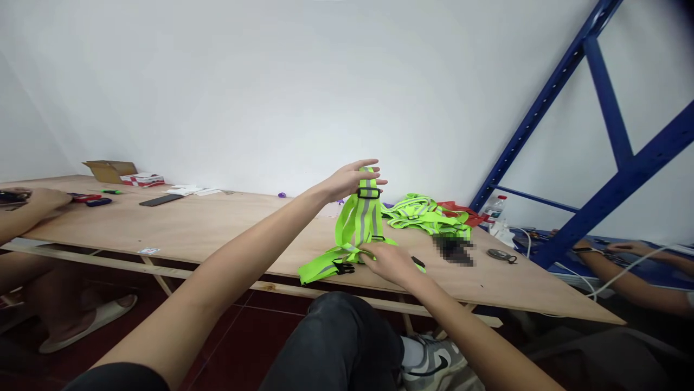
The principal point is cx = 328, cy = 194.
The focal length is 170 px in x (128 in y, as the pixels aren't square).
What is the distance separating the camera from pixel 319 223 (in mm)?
700

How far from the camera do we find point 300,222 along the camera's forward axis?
0.257 metres

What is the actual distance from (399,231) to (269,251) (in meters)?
0.623

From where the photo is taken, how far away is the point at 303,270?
37.2 cm

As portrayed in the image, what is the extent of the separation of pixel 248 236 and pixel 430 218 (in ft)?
2.480

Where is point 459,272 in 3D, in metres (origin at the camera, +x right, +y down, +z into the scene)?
(0.383, 0.303, 0.492)

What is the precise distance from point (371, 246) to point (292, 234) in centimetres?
18.2

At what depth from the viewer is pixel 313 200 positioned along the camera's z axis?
266 mm

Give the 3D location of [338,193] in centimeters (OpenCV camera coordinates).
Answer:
(1.6, -0.2, 27.6)

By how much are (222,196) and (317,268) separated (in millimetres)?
820

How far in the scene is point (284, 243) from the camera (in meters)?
0.247

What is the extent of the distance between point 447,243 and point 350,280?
1.340ft

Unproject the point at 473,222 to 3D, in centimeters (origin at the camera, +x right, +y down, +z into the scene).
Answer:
(71.5, 18.3, 82.8)

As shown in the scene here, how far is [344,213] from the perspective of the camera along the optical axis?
1.277 ft

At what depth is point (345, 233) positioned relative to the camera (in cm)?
40.8

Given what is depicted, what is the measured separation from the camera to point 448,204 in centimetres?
90.5

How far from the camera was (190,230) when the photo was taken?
594 millimetres
